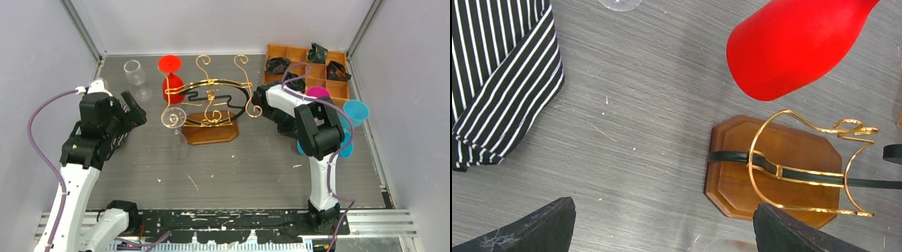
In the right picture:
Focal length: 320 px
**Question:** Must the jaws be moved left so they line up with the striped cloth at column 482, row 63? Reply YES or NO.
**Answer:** YES

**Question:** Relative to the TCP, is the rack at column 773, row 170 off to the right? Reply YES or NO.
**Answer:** YES

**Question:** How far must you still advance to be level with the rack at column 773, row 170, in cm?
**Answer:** 16.8 cm

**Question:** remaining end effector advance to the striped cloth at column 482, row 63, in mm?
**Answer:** 205 mm

